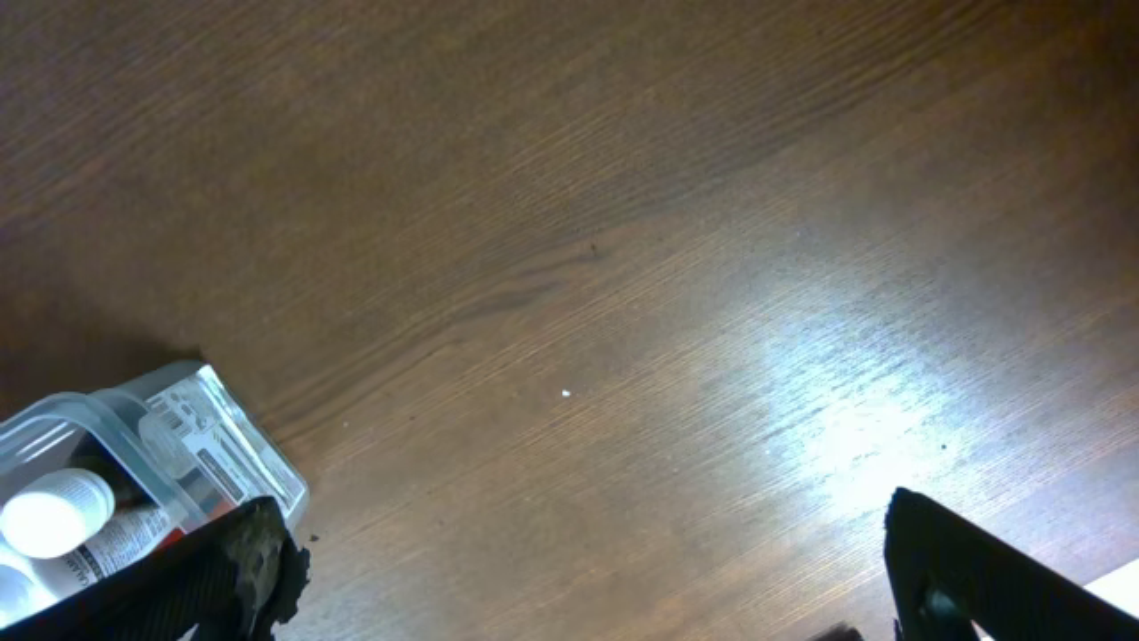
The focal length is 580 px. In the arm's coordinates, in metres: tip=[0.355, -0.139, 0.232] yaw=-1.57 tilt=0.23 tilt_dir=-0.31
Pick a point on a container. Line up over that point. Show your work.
Container: at (178, 428)
Spot straight below the gripper: (537, 291)
Offset right in the picture ≈ -0.173 m
Offset up in the picture ≈ -0.055 m
Picture right, in the arm's axes = (cos(yaw), sin(yaw)) = (cos(-1.57), sin(-1.57)) = (0.001, -1.000)
Picture up, in the arm's axes = (-sin(yaw), cos(yaw)) = (1.000, 0.001)
Move = offset right × picture right + offset up × picture up = -0.173 × (0.001, -1.000) + (-0.055) × (1.000, 0.001) = (-0.055, 0.173) m
New position = tip + move = (0.355, -0.139) + (-0.055, 0.173) = (0.300, 0.034) m
Distance to move = √((-0.055)² + 0.173²) = 0.182 m
Lined up to begin with (within 0.02 m)? 0.182 ≥ 0.02, so no
